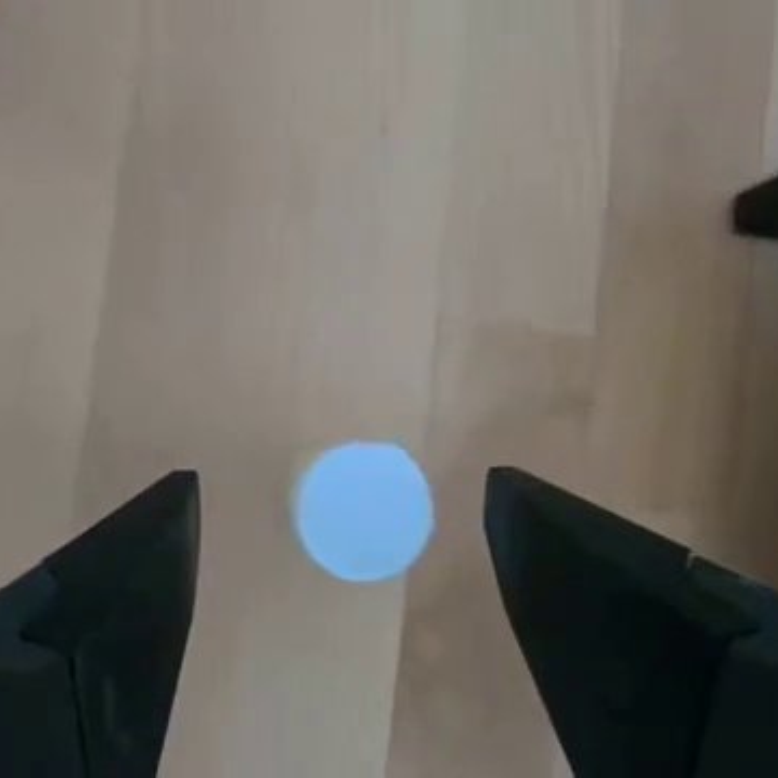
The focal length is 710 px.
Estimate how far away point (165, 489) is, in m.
0.10
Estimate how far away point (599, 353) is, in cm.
20.4
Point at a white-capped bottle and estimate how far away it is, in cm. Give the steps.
Pixel: (364, 513)
Endpoints: (292, 512), (433, 512)
Size in pixels = 433 - 292 = 141 px
True size ≈ 2.7 cm
Distance from the camera = focal length × true size / size in pixels = 710 × 2.7 / 141 = 13.6 cm
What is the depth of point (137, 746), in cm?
7.6
